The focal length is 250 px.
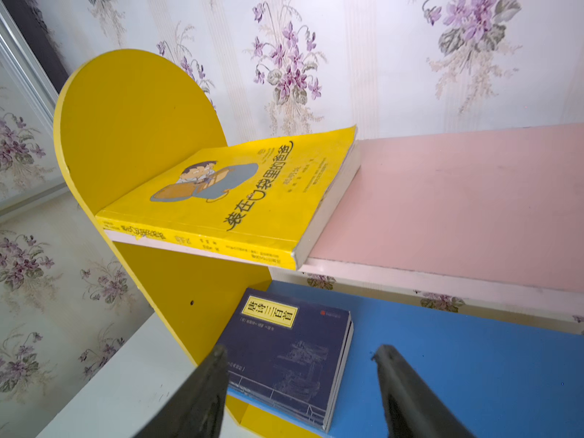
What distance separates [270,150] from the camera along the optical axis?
0.830ft

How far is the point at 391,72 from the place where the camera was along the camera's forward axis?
1.031 ft

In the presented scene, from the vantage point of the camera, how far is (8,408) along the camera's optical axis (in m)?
0.54

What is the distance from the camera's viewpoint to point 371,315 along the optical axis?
0.40 m

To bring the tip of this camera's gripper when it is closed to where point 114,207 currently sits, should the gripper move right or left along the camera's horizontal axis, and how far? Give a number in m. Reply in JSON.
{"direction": "left", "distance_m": 0.169}

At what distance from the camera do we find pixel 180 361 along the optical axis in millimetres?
583

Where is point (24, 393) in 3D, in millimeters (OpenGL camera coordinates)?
(-579, -353, -555)

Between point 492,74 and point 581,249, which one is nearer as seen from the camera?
point 581,249

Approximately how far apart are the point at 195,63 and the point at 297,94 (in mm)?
200

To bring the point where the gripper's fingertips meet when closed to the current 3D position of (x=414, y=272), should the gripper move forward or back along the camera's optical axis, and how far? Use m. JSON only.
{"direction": "forward", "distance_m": 0.024}

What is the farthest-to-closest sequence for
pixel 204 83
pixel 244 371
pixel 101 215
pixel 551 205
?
1. pixel 204 83
2. pixel 244 371
3. pixel 101 215
4. pixel 551 205

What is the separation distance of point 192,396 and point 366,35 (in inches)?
14.82

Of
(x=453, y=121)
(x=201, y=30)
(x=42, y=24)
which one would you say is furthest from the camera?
(x=42, y=24)

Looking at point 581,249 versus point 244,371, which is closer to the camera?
point 581,249

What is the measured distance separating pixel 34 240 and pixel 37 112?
25.8cm

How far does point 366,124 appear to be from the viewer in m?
0.36

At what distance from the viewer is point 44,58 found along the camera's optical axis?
0.55 metres

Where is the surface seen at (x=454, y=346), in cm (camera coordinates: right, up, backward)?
(22.6, -16.5, -33.4)

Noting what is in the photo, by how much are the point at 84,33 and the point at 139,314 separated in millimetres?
677

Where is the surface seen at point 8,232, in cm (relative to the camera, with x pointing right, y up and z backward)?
(-58.0, -2.6, -52.2)

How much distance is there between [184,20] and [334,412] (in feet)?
1.93

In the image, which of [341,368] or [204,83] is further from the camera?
[204,83]

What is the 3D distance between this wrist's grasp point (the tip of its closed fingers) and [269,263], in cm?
5.8

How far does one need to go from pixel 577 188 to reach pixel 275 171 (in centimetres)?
19.9

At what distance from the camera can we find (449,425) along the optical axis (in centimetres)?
6.0

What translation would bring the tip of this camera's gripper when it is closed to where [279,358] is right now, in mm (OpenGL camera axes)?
(-18, -130, -244)

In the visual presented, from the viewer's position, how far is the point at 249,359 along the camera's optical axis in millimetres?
350
